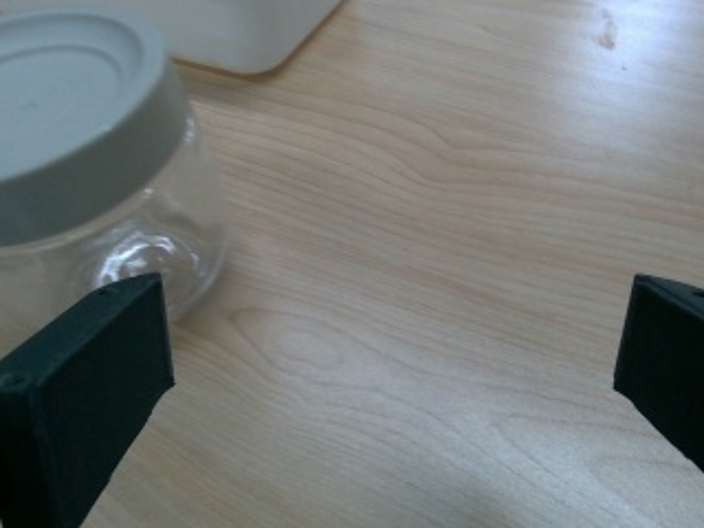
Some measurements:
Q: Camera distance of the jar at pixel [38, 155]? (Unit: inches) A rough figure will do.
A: 4 inches.
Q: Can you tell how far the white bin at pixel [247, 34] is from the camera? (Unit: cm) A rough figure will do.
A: 23 centimeters.
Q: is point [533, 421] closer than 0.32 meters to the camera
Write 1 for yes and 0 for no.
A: 1
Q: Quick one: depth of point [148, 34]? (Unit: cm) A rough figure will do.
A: 13 centimeters.
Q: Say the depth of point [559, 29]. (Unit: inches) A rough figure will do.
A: 11 inches.
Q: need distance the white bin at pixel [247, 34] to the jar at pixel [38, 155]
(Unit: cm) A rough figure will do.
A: 16 centimeters.
